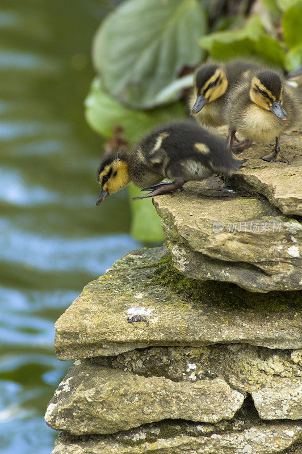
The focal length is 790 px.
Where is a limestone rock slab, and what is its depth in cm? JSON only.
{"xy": [134, 400], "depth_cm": 58.4}
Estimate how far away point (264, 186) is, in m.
0.597
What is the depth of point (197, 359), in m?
0.601
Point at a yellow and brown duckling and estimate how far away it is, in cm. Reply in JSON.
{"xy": [167, 161], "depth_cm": 64.2}
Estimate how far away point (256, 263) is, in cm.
55.9
